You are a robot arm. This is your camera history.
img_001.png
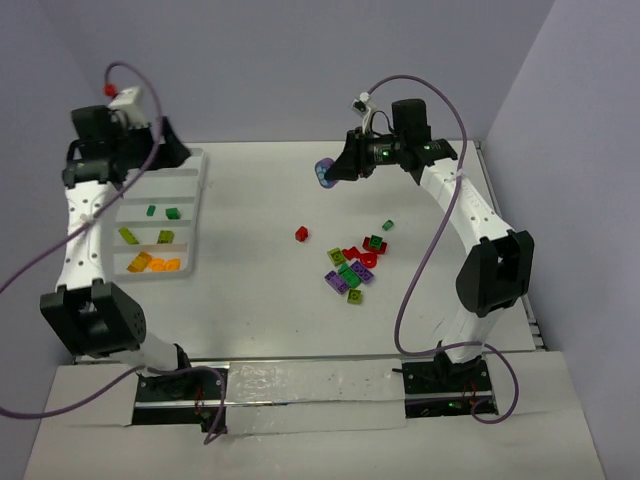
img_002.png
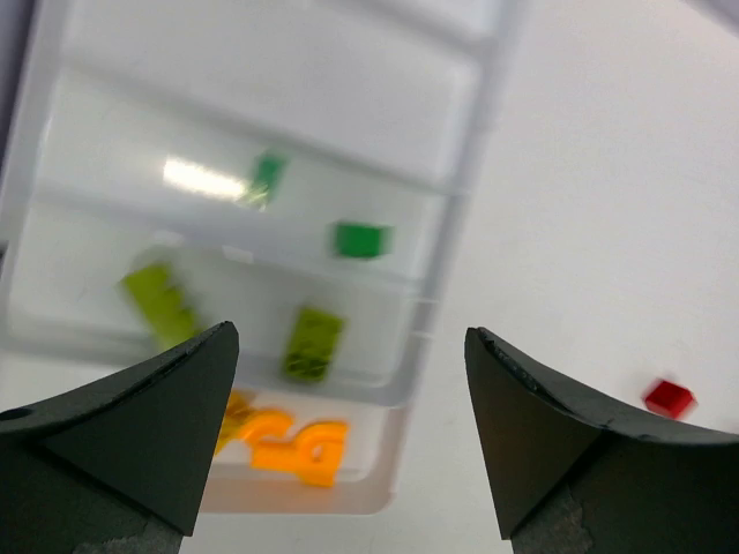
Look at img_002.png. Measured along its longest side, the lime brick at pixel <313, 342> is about 51 millimetres.
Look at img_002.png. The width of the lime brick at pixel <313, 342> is 32 millimetres.
